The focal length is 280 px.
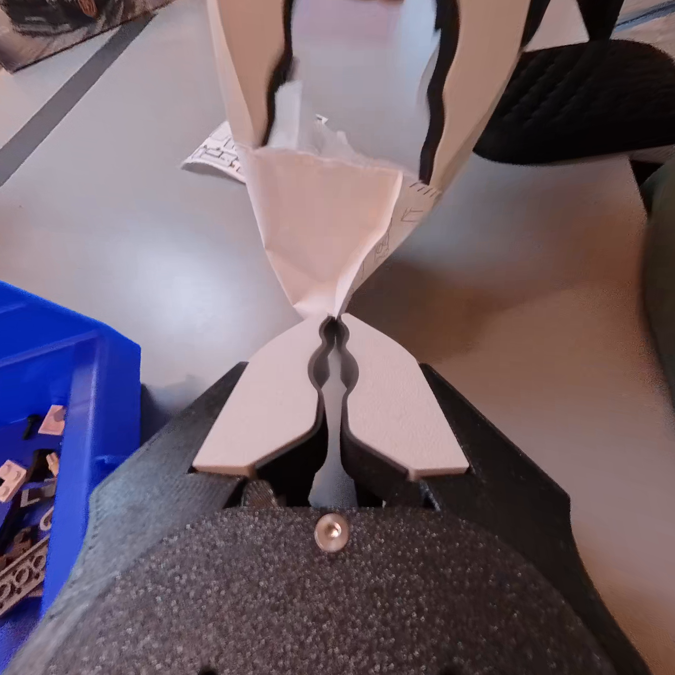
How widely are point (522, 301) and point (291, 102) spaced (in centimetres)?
16.3

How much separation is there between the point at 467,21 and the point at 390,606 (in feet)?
0.49

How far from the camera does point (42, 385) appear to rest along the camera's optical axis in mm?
153

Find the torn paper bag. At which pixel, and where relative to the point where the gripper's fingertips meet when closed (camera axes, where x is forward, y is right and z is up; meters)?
(321,233), offset (-0.019, -0.006, 0.036)

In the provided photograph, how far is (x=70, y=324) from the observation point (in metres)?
0.13

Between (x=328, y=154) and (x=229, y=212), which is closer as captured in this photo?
(x=328, y=154)

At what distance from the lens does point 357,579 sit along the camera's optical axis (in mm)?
44

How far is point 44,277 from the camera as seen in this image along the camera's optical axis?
22.6cm

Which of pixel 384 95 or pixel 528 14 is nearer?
pixel 528 14

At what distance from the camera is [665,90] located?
0.698 feet

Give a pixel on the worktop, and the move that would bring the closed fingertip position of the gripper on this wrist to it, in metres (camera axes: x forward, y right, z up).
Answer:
(127, 237), offset (0.092, -0.173, 0.073)

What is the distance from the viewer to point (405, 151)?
24.5 centimetres

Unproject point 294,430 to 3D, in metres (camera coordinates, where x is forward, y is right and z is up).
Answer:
(0.071, -0.011, -0.024)

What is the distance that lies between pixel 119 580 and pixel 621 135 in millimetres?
348

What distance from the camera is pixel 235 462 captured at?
64mm

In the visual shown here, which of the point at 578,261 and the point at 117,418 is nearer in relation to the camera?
the point at 117,418

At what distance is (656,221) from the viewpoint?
0.587 ft

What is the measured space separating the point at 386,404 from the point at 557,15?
0.49 metres

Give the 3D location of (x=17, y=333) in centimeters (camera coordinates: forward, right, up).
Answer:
(12.3, -13.9, 0.2)
